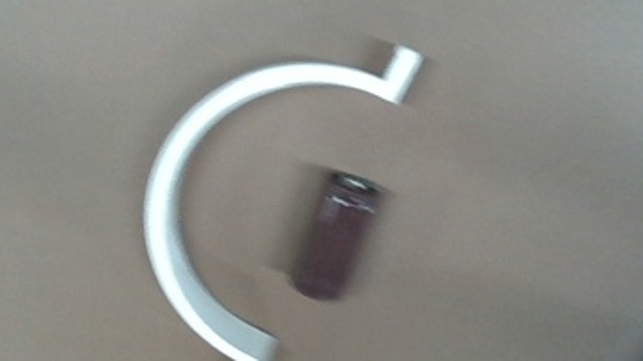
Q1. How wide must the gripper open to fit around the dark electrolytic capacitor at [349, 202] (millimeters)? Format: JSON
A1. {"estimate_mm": 26}

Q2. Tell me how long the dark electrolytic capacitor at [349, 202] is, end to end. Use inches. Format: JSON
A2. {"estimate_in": 2.6}

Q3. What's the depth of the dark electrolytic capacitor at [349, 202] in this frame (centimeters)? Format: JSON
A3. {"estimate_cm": 33.7}

